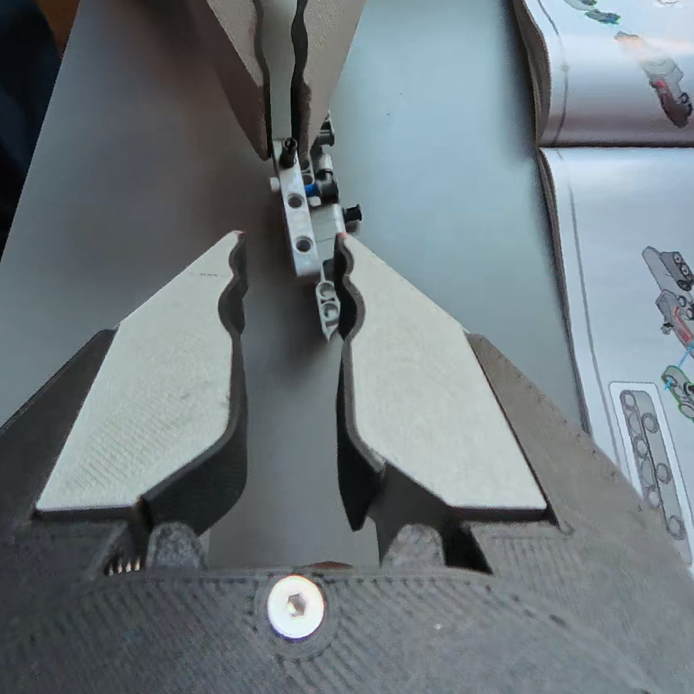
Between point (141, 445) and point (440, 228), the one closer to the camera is point (141, 445).
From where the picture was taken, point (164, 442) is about 0.072 metres away.
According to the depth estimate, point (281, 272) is 0.197 metres from the camera.
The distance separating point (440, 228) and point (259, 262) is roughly 0.080 metres.
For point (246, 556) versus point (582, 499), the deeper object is point (246, 556).
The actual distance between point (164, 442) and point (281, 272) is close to 0.133 metres.
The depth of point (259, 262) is 0.197 metres.
